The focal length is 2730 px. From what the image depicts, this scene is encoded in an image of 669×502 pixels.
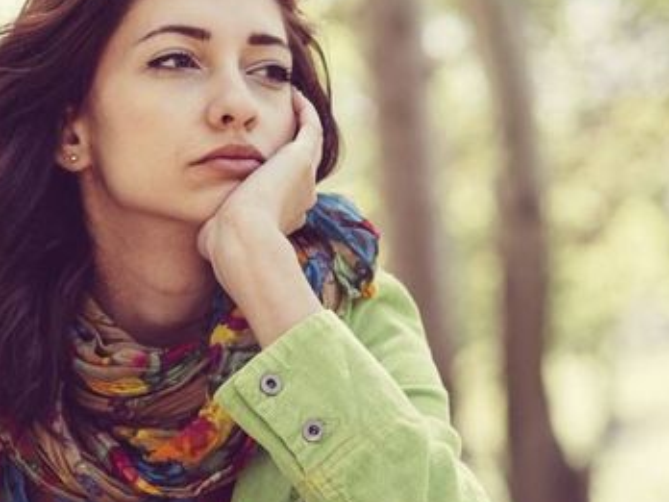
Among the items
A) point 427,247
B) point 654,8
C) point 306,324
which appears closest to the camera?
point 306,324

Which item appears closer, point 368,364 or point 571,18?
point 368,364

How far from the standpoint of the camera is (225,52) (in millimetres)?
3195

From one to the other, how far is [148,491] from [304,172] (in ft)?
1.32

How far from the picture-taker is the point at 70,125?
332 cm

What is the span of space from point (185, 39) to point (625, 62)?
54.9 feet

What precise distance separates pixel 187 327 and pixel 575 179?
1844cm

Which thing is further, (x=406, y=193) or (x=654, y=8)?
(x=654, y=8)

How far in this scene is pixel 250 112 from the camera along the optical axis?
3.16m

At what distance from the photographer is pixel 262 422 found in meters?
2.78

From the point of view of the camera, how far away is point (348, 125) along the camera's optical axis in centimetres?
2022

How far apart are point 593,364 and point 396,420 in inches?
1082

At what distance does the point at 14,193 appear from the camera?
328 cm

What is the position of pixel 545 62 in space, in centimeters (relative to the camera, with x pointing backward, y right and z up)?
(-2019, 156, 139)

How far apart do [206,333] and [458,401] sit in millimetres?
9514

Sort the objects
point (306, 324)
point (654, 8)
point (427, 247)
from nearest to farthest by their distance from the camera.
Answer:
point (306, 324) → point (427, 247) → point (654, 8)

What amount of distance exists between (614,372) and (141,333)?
28816mm

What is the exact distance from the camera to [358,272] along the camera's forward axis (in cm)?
317

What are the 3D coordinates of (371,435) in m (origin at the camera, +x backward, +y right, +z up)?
(-2.78, 0.04, -0.19)

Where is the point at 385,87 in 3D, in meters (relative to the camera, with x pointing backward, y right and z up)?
(-10.82, 0.20, 0.65)

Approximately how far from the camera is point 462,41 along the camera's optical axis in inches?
809

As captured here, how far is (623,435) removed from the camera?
4266 centimetres

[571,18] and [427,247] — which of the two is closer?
[427,247]
